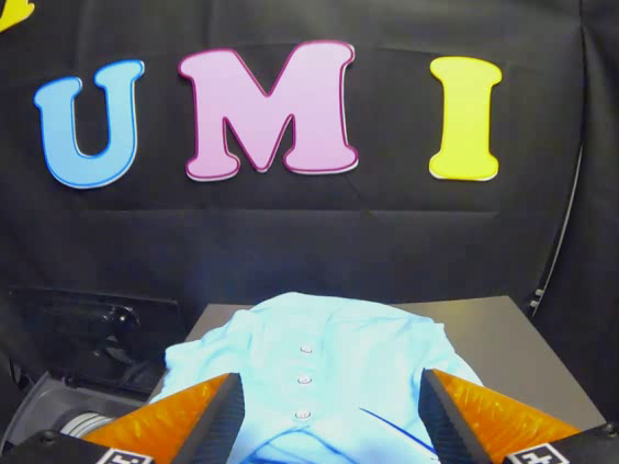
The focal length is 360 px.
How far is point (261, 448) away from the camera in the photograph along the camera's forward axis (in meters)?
0.180

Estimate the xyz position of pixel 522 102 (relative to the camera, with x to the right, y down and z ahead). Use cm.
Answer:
(45.9, -32.7, 63.7)

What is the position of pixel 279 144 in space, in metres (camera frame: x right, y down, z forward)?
(-0.063, -0.203, 0.708)

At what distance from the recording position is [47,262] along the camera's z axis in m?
0.806

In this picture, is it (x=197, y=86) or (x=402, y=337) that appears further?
(x=197, y=86)

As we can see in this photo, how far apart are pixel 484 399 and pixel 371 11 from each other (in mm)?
764

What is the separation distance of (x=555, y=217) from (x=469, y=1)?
2.042ft

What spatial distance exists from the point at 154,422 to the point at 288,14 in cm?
76.9

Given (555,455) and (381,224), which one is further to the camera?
(381,224)

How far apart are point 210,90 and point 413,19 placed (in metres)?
0.450

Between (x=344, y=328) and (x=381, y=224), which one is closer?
(x=344, y=328)

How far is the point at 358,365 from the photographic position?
257 mm

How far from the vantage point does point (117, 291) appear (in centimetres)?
82.9

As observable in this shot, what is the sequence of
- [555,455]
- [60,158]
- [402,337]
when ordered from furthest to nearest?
[60,158]
[402,337]
[555,455]

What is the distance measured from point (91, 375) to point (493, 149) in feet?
3.076

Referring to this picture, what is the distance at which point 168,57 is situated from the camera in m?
0.637

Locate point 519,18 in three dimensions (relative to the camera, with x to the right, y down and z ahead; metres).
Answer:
(0.454, -0.551, 0.557)

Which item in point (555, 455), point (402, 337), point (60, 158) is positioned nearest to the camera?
point (555, 455)

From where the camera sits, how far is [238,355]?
280 millimetres

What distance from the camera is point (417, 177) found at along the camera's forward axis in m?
0.717

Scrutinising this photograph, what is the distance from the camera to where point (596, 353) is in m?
0.630

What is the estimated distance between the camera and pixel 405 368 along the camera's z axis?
251mm

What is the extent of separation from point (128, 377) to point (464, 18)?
1.008 m
